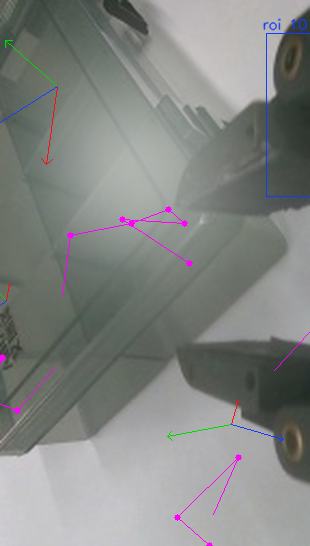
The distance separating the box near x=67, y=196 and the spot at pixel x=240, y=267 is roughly 0.096m.
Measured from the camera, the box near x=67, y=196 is 0.214m away.
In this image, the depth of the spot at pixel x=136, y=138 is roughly 0.155m.
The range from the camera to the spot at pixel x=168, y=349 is 0.172m.
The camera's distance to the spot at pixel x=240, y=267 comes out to 0.151m.
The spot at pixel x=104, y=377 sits 0.168m from the camera.
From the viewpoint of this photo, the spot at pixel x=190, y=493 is 0.163m away.
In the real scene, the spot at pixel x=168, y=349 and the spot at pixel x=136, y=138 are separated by 0.074m, point to point.
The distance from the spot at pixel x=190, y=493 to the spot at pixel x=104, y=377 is 0.053m.
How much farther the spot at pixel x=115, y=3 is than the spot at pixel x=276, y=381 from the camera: 0.153m.
